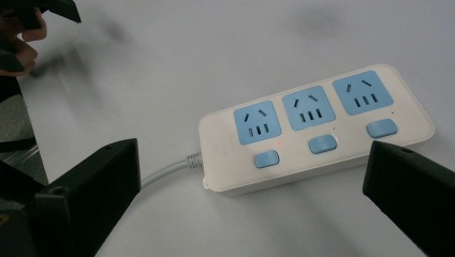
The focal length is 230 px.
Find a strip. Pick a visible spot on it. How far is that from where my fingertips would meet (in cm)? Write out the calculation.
Where the fingertips would meet: at (245, 142), depth ≈ 11.2 cm
Strip: at (316, 129), depth ≈ 17.7 cm
Ahead = object depth - fingertip depth = 17.7 - 11.2 = 6.5 cm
Right of the fingertips ≈ 5.8 cm
Down from the fingertips ≈ -0.6 cm
Distance = sqrt(ahead^2 + right^2 + down^2) = sqrt(6.5^2 + 5.8^2 + (-0.6)^2) = 8.7 cm
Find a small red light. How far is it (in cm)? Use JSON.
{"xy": [279, 142], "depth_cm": 17.9}
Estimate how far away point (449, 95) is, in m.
0.189
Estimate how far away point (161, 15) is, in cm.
34.3
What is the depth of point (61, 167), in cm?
26.5
